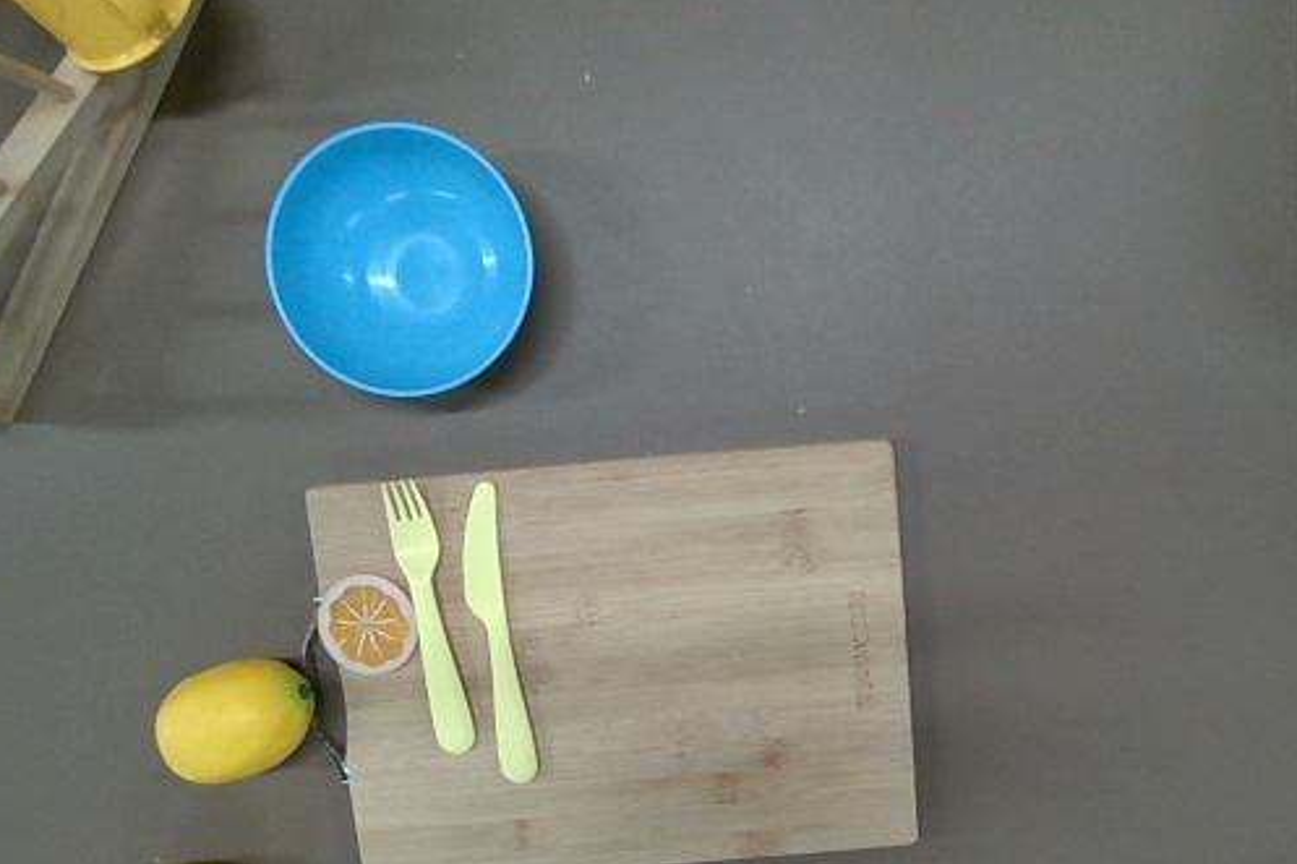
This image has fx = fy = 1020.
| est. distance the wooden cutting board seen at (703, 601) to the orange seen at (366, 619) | 7.5 inches |
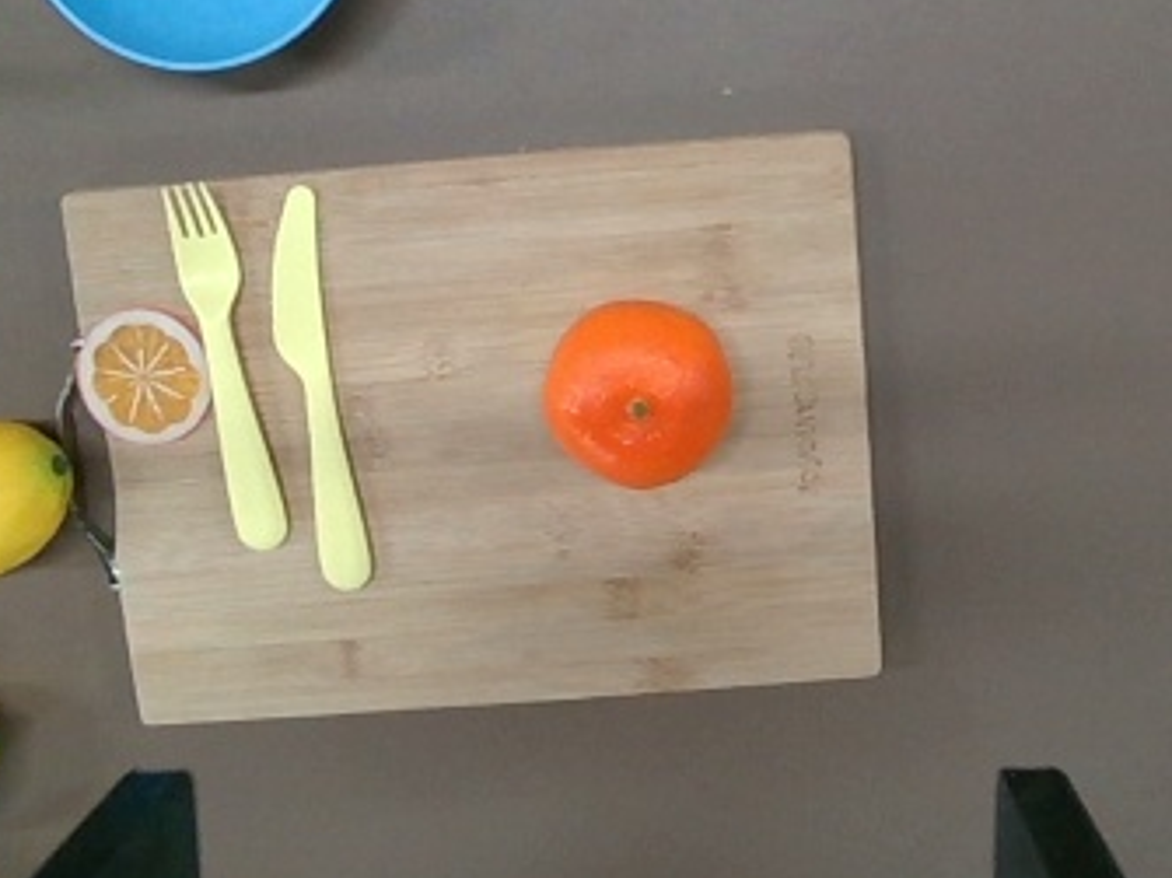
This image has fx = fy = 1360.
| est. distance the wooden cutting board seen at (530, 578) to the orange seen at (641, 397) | 4.8 inches |
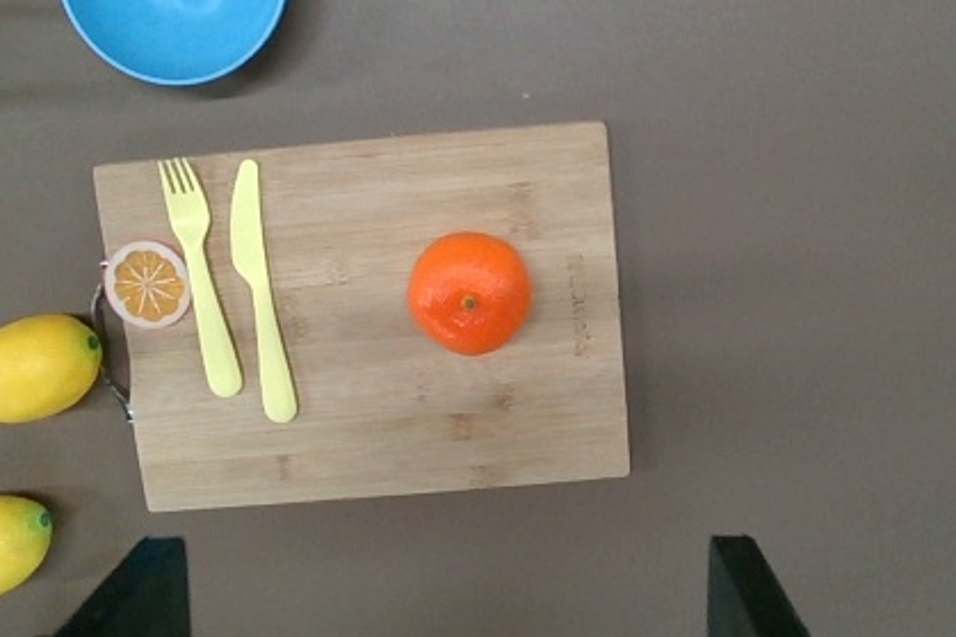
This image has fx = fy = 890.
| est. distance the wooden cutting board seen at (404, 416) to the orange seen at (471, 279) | 5.0 inches |
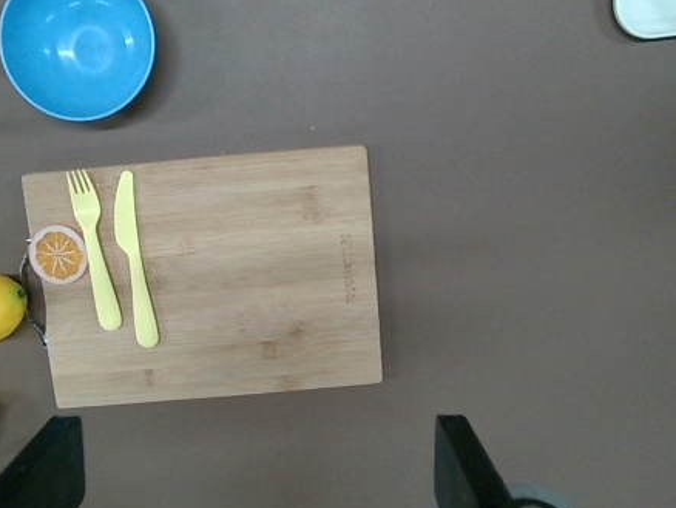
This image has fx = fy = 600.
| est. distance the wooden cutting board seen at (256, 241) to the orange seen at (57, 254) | 7.6 inches |
